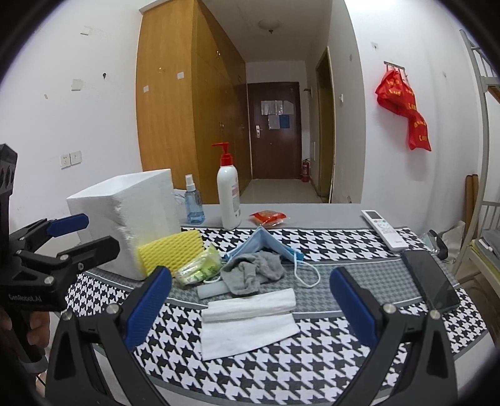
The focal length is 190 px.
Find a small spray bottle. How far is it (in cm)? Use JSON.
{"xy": [195, 213], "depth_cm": 48.3}
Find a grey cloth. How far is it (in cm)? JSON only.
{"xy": [240, 272], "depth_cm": 27.9}
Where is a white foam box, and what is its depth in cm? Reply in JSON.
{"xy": [132, 207], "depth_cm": 26.2}
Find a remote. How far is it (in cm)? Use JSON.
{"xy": [391, 237], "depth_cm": 32.4}
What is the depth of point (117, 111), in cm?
111.7
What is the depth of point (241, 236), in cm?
42.0
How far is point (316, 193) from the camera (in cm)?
301.2
